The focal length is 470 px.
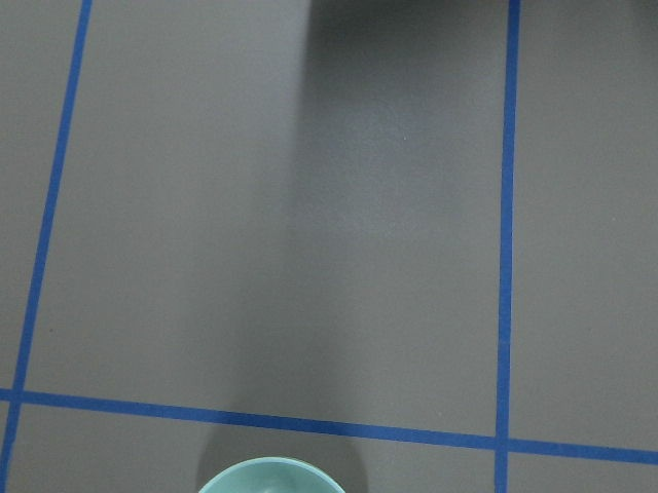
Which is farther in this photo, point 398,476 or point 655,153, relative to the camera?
point 655,153

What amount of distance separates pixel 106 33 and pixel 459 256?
389 millimetres

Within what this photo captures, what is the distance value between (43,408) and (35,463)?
45 millimetres

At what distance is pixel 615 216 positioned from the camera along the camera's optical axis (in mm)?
399

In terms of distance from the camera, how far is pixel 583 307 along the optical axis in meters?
0.388

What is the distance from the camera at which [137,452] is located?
15.31 inches

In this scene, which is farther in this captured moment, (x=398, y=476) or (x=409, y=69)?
(x=409, y=69)

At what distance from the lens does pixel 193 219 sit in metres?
0.418

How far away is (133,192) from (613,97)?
433mm

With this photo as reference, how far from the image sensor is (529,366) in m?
0.383

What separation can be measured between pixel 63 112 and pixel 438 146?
1.136 ft

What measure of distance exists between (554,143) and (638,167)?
0.239ft

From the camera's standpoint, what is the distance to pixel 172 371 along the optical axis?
398mm

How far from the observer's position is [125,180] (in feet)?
1.400

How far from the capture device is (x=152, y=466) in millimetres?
386

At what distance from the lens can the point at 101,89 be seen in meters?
0.442

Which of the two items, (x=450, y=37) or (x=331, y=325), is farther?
(x=450, y=37)

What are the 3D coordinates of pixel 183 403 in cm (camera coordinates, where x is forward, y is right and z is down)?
(39.3, -12.1, 13.2)

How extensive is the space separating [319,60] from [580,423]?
38.0 centimetres

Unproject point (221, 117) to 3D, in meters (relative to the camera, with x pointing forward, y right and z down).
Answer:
(0.432, -0.098, -0.116)

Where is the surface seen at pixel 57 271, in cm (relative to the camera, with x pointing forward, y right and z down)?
(41.7, -24.0, 2.4)
